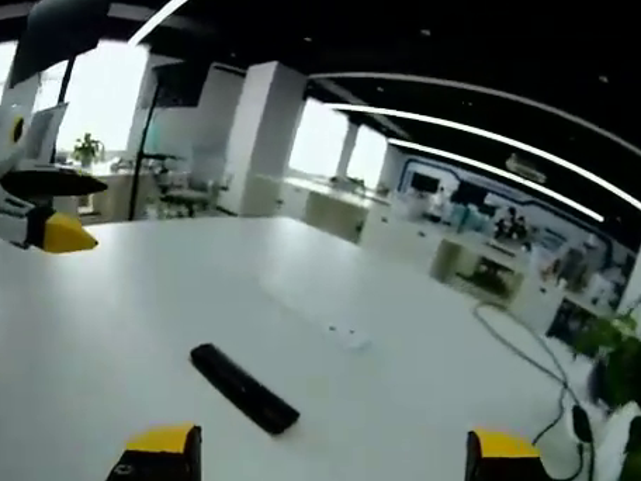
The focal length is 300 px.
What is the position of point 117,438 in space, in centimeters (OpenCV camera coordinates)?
(-19.0, 16.8, 17.8)

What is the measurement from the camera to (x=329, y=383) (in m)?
0.341

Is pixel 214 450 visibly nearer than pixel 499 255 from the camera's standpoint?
Yes

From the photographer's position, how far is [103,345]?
0.285 m

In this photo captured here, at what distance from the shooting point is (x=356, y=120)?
214.80 inches

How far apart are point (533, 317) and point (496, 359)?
2.041 meters

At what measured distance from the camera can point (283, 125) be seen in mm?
4145

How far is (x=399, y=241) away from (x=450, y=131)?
3550mm

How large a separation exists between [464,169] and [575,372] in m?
5.167

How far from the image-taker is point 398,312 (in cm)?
60.2

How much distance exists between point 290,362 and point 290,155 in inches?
170.36

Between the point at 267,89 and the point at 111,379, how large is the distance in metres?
4.220

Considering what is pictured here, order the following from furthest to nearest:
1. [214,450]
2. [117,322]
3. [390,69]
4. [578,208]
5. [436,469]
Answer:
[578,208]
[390,69]
[117,322]
[436,469]
[214,450]

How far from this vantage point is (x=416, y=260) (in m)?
2.564

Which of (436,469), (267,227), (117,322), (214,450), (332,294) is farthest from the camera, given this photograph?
(267,227)

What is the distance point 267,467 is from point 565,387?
0.628 meters

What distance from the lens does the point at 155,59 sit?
3.146 metres

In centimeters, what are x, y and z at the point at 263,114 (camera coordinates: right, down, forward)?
(-78.8, -177.5, 384.5)

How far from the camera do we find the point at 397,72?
3.448 m

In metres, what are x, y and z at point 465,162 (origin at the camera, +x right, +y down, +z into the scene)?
(2.641, -1.530, 4.921)

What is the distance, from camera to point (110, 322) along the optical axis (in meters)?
0.330

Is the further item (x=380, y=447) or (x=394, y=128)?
(x=394, y=128)

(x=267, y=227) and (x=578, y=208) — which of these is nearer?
(x=267, y=227)
